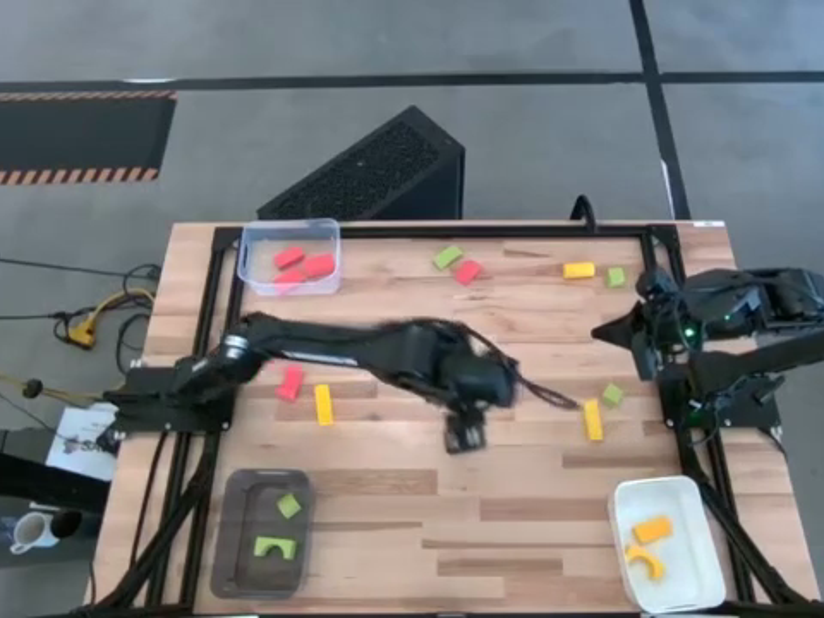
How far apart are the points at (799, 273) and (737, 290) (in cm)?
10.5
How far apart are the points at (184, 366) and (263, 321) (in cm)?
32.9
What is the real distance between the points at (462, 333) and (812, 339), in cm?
53.5
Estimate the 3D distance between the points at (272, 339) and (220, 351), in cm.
10.7
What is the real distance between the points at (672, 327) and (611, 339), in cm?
8.8
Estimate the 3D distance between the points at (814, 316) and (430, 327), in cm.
44.8
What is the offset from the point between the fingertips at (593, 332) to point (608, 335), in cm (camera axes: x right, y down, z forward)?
1.5, 0.4, -2.4
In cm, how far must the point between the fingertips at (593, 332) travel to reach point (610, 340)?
3.0
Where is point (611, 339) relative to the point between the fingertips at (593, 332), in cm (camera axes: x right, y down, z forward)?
2.0, 0.9, -2.4
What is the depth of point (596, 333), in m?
0.790
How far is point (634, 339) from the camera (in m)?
0.686
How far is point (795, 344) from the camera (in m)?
0.841
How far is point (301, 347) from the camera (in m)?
0.637
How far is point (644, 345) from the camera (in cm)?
67.2
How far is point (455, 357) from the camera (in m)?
0.646
